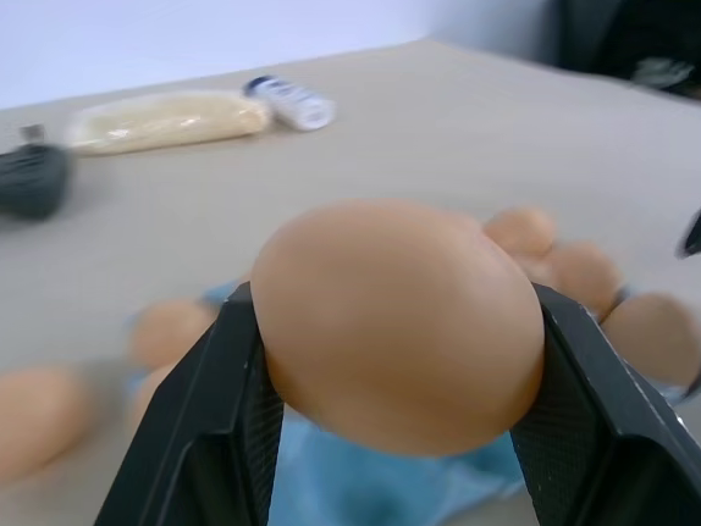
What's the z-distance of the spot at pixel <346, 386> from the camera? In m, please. It's 0.068 m away.
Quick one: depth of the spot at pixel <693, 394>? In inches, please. Roughly 8.4 in.
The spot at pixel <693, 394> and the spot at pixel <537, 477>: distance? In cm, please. ~19.0 cm
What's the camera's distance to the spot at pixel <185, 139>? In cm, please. Somewhere near 49.9 cm.
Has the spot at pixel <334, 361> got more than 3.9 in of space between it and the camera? no
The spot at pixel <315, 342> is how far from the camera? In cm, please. 6.9 cm.
